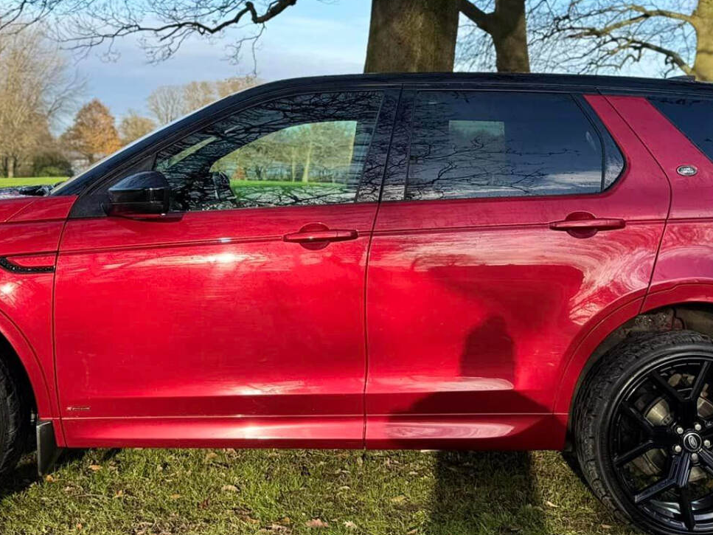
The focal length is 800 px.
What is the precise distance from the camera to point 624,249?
3.21 meters

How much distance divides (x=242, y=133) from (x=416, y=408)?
135cm

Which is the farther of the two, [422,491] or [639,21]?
[639,21]

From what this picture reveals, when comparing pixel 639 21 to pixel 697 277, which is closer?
pixel 697 277

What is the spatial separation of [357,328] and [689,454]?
1422mm

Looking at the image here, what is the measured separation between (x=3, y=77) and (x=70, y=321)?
6368 centimetres

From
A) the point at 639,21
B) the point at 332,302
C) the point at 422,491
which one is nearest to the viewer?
the point at 332,302

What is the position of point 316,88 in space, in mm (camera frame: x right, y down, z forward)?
(-176, -787, 3435)

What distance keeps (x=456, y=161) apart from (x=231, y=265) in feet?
3.31

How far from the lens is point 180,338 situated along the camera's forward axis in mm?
3172

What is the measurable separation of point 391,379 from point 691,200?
141 cm

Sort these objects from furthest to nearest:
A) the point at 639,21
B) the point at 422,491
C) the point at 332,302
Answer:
the point at 639,21
the point at 422,491
the point at 332,302

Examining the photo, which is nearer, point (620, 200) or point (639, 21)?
point (620, 200)

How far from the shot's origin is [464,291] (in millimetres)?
3159

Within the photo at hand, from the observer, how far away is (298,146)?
11.1 ft

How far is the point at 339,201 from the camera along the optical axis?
3218 millimetres

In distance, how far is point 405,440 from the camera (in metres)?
3.24

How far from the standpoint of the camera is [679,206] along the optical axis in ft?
10.6

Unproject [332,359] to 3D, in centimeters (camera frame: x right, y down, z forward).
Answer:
(-10, 35, 320)

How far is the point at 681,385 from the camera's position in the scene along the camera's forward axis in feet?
11.1

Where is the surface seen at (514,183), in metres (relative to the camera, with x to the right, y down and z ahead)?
(0.64, -0.35, 3.25)

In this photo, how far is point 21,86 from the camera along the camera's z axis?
60.0m

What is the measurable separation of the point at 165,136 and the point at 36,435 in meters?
1.32
